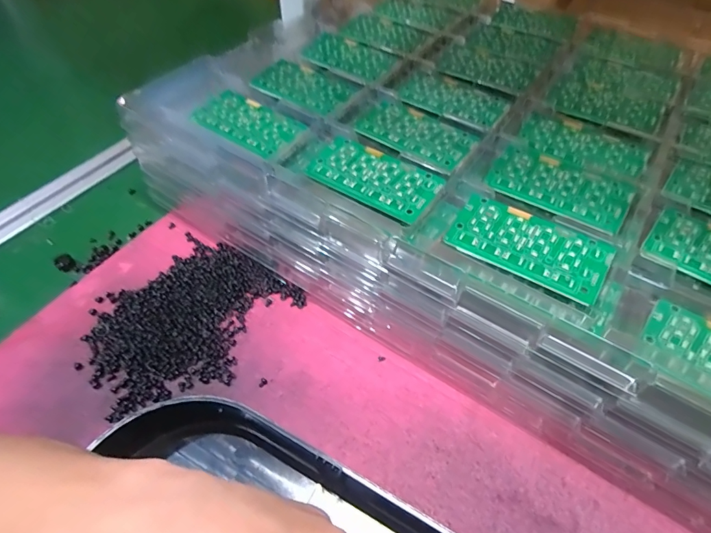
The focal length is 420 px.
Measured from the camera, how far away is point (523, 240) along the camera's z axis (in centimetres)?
27.0

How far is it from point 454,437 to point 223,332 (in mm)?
187

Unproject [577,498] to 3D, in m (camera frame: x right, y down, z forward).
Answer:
(0.139, 0.145, 0.264)

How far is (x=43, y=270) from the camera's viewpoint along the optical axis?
38.2 centimetres

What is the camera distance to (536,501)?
263mm

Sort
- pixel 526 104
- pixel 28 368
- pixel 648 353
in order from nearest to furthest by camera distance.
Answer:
pixel 648 353
pixel 28 368
pixel 526 104

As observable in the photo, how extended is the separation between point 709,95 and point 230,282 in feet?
1.531

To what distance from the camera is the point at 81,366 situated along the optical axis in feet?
1.018

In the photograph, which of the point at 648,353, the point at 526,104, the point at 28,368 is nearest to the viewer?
the point at 648,353

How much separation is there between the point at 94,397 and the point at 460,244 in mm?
274

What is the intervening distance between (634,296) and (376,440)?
0.198m

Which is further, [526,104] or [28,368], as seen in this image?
[526,104]

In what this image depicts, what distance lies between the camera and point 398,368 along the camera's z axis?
0.317 metres

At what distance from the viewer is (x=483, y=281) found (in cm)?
27.1

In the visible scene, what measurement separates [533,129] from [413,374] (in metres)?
0.223

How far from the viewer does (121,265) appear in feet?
1.213

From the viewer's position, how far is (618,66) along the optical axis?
419 mm

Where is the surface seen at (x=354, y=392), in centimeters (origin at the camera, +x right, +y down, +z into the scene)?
(-0.1, 9.0, 30.2)

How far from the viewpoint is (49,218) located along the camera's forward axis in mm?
411

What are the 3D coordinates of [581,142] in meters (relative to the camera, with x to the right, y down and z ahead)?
(0.181, -0.100, 0.338)

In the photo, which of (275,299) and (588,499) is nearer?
(588,499)

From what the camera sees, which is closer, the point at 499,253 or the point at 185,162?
the point at 499,253

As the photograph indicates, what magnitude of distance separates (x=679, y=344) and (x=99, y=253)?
445 millimetres
